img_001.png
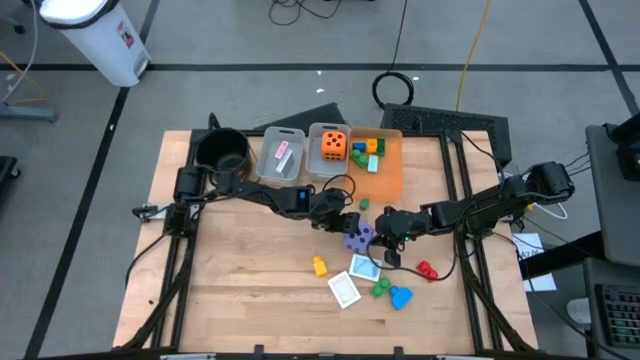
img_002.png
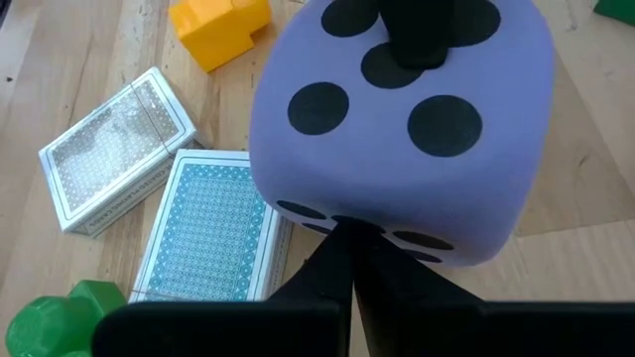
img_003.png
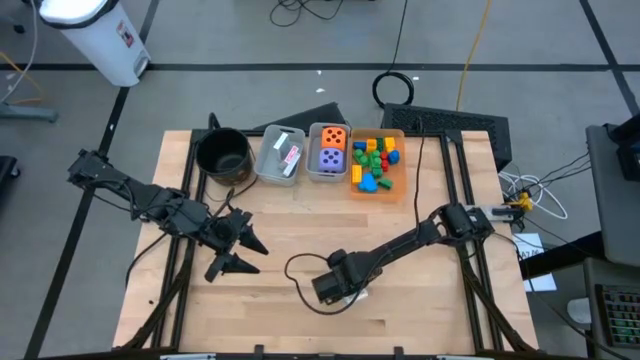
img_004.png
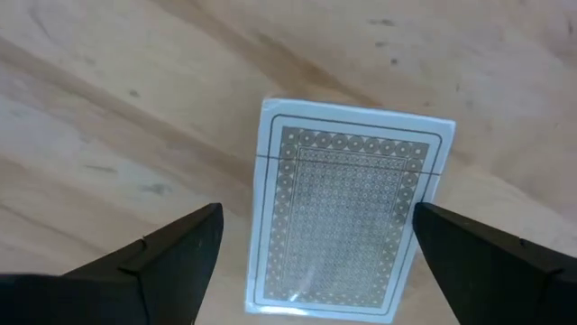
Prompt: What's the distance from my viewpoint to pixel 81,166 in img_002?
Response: around 184 mm

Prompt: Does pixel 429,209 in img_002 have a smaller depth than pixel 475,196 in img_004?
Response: yes

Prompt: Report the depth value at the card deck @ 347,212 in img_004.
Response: around 111 mm

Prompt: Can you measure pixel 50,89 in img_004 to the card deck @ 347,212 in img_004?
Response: around 123 mm

